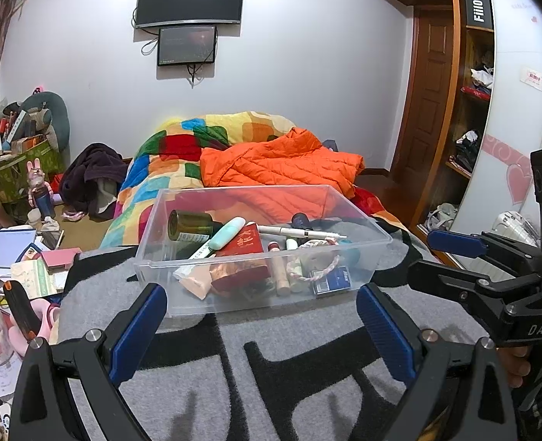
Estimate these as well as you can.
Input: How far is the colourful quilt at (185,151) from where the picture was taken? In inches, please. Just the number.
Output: 30.8
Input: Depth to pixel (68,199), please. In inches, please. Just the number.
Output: 27.1
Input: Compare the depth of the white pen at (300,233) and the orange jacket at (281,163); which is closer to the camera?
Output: white pen
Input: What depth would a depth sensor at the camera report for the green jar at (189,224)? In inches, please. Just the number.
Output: 11.3
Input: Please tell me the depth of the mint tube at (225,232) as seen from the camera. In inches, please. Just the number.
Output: 11.8
